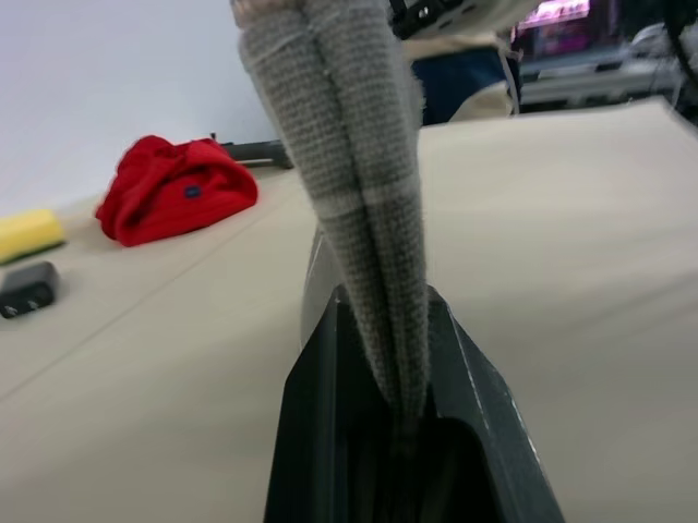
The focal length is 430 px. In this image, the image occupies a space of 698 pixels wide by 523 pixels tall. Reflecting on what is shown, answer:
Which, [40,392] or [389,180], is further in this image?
[40,392]

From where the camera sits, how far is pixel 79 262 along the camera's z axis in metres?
0.42

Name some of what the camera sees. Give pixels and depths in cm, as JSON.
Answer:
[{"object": "grey pouch", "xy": [349, 163], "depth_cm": 5.7}, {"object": "red cloth", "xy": [175, 201], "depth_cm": 42.8}]

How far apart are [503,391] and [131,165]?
513 millimetres

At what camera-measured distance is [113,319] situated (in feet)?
0.95

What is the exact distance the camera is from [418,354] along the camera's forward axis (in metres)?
0.06

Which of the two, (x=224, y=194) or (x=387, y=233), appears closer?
(x=387, y=233)

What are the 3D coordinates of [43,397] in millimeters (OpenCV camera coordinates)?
(-158, 70, 222)

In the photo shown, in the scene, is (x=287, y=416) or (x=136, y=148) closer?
(x=287, y=416)

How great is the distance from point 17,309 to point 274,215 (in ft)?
0.74

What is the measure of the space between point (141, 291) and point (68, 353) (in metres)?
0.07

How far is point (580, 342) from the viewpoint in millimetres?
175

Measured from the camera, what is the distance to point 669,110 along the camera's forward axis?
0.54 m

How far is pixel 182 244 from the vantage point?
0.41 m

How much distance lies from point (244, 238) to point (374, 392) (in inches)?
13.51

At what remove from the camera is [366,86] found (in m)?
0.06

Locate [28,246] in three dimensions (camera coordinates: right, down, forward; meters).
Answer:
(-0.340, -0.018, 0.456)

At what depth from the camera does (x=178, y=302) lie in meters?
0.29
